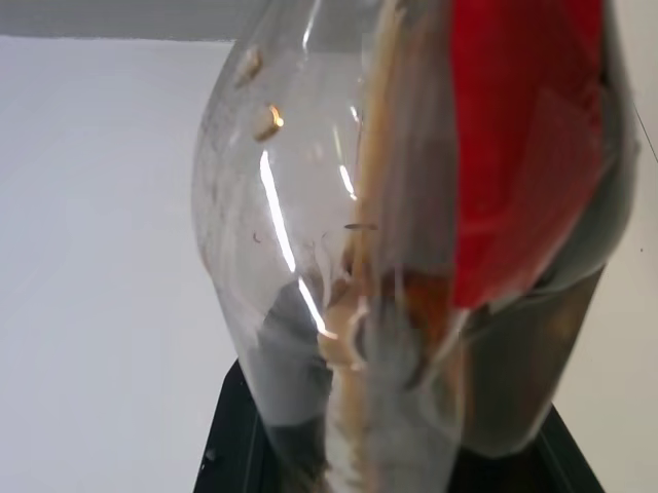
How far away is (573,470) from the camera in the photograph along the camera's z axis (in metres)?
0.071

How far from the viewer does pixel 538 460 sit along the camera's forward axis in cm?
6.2

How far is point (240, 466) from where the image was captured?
5.9 cm

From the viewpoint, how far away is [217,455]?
0.060 m
